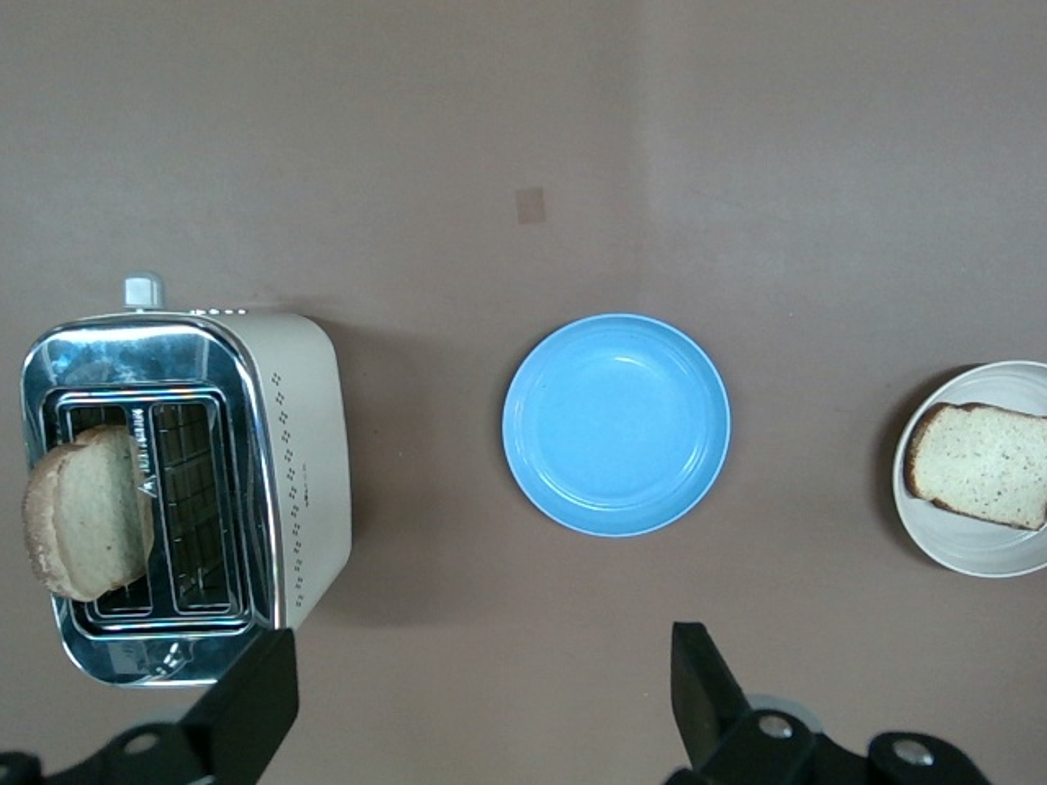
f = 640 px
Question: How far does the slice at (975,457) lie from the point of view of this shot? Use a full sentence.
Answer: The distance from the camera to the slice at (975,457) is 559 mm.

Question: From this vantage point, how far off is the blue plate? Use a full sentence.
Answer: Relative to the camera, the blue plate sits at a depth of 570 mm.

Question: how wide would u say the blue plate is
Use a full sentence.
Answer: The real-world width of the blue plate is close to 198 mm.

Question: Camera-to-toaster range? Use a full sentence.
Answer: The picture puts the toaster at a depth of 391 mm.

